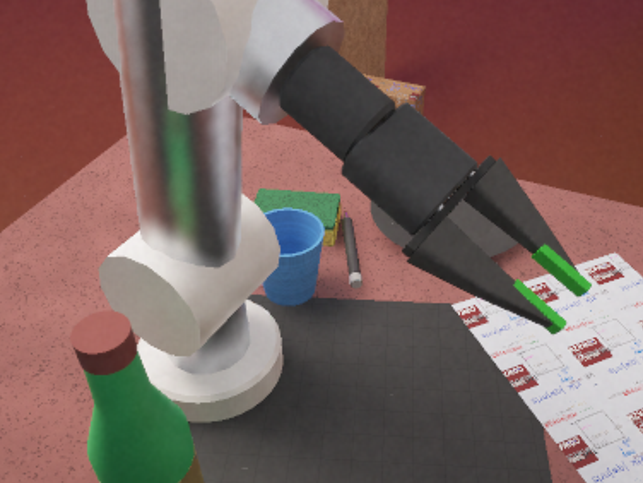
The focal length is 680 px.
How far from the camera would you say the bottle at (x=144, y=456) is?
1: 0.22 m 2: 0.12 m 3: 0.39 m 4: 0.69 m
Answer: 3
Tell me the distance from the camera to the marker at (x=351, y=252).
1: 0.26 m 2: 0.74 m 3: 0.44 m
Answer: 2
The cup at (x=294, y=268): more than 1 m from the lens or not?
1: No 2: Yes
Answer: 1
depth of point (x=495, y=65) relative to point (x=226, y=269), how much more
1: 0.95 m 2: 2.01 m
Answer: 2
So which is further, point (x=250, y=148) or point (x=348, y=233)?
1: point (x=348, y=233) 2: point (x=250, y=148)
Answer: 2
